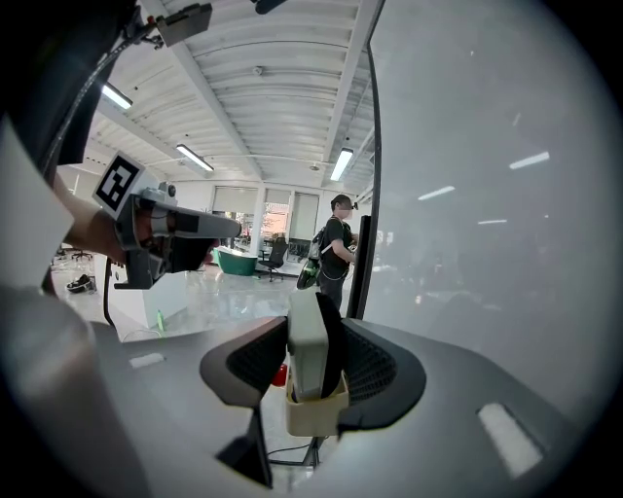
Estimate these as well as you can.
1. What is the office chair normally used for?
It is normally used for sitting on, such as when working at a desk.
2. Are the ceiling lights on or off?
The ceiling lights are on.
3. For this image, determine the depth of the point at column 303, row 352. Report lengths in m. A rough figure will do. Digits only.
0.1
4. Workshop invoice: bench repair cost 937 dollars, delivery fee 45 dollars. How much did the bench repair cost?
The bench repair cost 937 dollars.
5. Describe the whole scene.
A fisheye view shows a gripper with dark jaws in a bright, white-walled workspace with a glossy floor. A person in dark clothes stands in the background, near an office chair and a green tub. On the left is another device carrying a black-and-white square marker, and a large pale panel fills the right side.
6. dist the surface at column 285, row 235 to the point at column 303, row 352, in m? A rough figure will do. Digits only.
3.7
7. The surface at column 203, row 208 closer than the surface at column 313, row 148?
No
